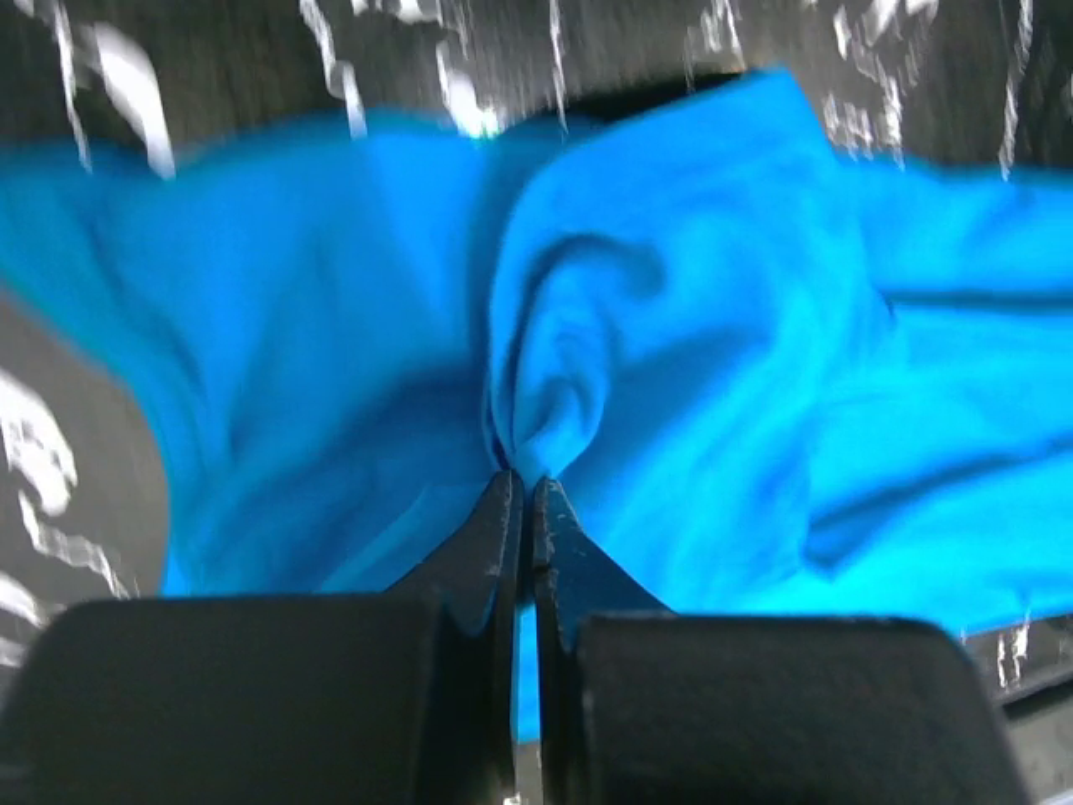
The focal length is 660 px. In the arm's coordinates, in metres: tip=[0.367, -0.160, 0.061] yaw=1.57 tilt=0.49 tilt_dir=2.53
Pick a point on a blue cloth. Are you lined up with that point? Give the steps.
Blue cloth: at (783, 356)
Where the gripper would land: (490, 415)
Offset right in the picture: about 0.093 m
Offset up in the picture: about 0.009 m
Picture right, in the arm's axes = (cos(yaw), sin(yaw)) = (cos(1.57), sin(1.57)) = (0.001, 1.000)
Picture up, in the arm's axes = (-sin(yaw), cos(yaw)) = (-1.000, 0.001)
Move = offset right * picture right + offset up * picture up = 0.093 * (0.001, 1.000) + 0.009 * (-1.000, 0.001) = (-0.009, 0.093) m
Goal = tip + move = (0.367, -0.160) + (-0.009, 0.093) = (0.358, -0.067) m
Length of the move = sqrt((-0.009)^2 + 0.093^2) = 0.093 m
Lined up (within 0.02 m)? 0.093 >= 0.02, so no
